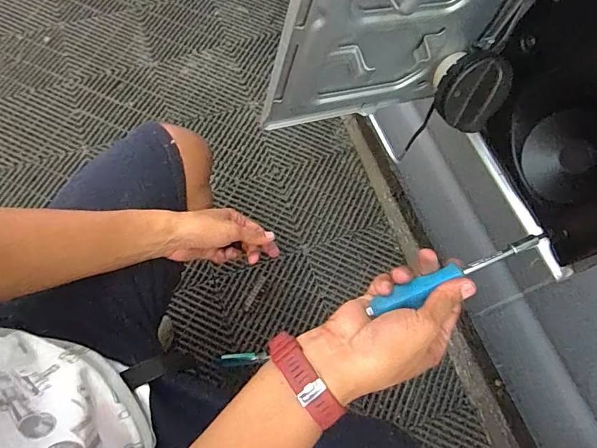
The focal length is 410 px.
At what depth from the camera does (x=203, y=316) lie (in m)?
0.86

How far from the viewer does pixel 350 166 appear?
0.99 meters

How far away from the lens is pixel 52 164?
1.00 meters

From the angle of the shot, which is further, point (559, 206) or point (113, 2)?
point (113, 2)

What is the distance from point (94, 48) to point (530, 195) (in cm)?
113.8

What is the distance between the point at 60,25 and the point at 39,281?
38.83 inches

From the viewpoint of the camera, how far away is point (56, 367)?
1.315 feet

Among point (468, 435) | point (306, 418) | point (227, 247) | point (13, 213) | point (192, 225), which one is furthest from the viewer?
point (468, 435)

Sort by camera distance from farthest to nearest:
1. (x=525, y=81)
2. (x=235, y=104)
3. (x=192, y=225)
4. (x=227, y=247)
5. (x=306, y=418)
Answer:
(x=235, y=104) > (x=227, y=247) > (x=192, y=225) > (x=525, y=81) > (x=306, y=418)

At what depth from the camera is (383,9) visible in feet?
0.89

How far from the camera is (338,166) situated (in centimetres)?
98.9

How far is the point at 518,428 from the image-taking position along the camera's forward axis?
30.25 inches

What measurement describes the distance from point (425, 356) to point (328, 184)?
2.235 feet

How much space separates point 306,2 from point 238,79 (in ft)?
2.87

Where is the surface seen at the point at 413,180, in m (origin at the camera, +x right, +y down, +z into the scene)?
(0.176, -0.066, 0.620)

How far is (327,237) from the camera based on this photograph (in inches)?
36.00

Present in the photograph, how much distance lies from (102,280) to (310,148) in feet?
1.96

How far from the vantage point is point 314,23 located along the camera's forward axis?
0.857ft

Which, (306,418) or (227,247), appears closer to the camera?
(306,418)

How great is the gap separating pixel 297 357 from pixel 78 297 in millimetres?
343

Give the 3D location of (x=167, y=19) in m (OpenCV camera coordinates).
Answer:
(-0.356, -0.560, 1.153)

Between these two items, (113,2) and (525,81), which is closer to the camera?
(525,81)

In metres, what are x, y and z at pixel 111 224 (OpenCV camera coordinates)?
(-0.205, 0.000, 0.467)
